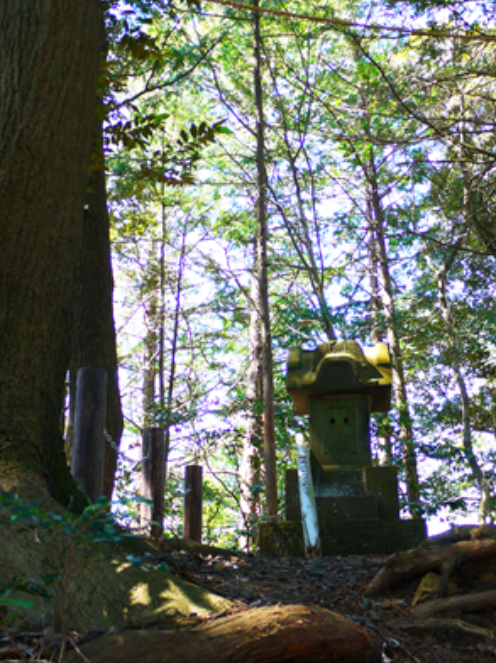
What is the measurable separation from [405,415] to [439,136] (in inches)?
176

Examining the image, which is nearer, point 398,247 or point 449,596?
point 449,596

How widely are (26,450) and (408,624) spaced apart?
178cm

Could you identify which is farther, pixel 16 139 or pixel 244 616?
pixel 16 139

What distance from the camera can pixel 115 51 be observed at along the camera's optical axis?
7.43 meters

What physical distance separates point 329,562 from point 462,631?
1777 millimetres

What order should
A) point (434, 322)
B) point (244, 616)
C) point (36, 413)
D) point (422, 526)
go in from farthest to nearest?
point (434, 322) → point (422, 526) → point (36, 413) → point (244, 616)

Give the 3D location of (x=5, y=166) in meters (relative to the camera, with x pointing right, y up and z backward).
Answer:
(-1.01, 0.70, -3.11)

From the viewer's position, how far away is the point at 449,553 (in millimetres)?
3670

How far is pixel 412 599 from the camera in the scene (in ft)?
11.8

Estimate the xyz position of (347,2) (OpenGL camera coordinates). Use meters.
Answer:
(1.83, 6.02, -12.91)

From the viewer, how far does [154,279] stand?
42.7 ft

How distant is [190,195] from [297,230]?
3419 mm

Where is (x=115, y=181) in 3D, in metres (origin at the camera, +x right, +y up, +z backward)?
(-2.29, 2.62, -12.75)

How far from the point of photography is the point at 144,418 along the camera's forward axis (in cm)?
1434

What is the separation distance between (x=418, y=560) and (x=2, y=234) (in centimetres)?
256

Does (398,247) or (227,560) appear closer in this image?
(227,560)

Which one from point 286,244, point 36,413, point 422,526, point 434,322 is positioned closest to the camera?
point 36,413

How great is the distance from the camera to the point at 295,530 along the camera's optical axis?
5.90m

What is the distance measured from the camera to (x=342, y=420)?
6.59 metres

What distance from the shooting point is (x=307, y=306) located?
1437cm

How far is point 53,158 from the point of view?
3.19m

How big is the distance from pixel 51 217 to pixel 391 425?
10.3 meters
